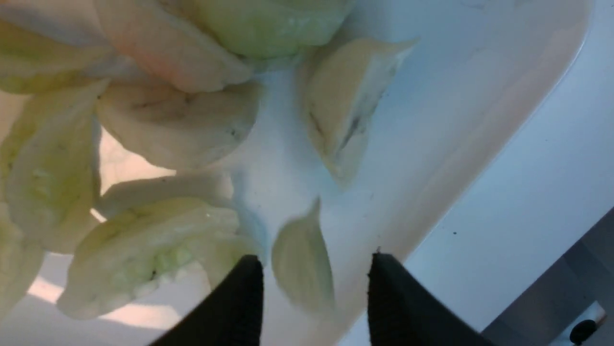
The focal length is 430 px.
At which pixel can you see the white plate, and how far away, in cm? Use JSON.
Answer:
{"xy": [431, 120], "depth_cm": 17.8}

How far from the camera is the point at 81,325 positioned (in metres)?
0.17

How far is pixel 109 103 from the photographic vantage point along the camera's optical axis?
129 mm

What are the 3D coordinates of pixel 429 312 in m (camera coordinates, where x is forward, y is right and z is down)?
(0.085, 0.023, 0.026)

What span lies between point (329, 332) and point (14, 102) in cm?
16.0

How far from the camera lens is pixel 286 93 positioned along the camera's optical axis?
158 millimetres

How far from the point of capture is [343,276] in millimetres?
200

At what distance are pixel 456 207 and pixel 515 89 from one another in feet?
0.19

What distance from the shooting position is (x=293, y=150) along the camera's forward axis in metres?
0.17

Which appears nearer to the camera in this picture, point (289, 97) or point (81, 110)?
point (81, 110)

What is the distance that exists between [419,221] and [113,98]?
0.14 metres

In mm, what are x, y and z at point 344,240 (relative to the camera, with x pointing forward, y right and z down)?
(192, 16, 28)

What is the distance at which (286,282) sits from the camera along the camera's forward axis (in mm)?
183

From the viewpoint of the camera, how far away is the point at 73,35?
12.7 centimetres

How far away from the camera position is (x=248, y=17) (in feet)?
0.41

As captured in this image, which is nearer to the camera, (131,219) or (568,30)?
(131,219)

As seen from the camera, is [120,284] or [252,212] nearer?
[120,284]

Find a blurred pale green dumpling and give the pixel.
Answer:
[301,269]

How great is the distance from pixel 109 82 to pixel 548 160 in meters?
0.19
